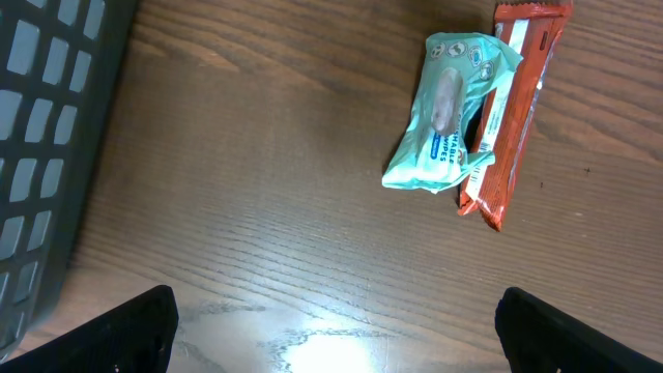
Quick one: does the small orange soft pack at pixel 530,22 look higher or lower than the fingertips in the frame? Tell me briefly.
In the frame, the small orange soft pack at pixel 530,22 appears higher than the fingertips.
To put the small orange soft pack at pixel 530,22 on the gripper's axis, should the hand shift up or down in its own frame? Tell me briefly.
Shift up.
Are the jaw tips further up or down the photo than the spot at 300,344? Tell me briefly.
In the photo, the jaw tips appear further up.
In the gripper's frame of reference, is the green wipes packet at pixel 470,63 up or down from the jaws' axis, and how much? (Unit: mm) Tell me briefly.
It's 48 millimetres up.
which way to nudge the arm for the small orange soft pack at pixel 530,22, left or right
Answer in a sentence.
To line up with the small orange soft pack at pixel 530,22, the gripper must shift right.
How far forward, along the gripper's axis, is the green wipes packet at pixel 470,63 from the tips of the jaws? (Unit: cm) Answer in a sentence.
In the gripper's forward direction, the gap from the tips to the green wipes packet at pixel 470,63 measures 16.6 centimetres.
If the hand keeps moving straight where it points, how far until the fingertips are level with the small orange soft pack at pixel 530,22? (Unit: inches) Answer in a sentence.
Moving straight along its axis, the tool tip reaches the level of the small orange soft pack at pixel 530,22 after 7.5 inches.
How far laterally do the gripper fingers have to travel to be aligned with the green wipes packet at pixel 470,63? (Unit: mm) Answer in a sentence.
Relative to the jaws, the side-to-side position of the green wipes packet at pixel 470,63 is 92 millimetres right.
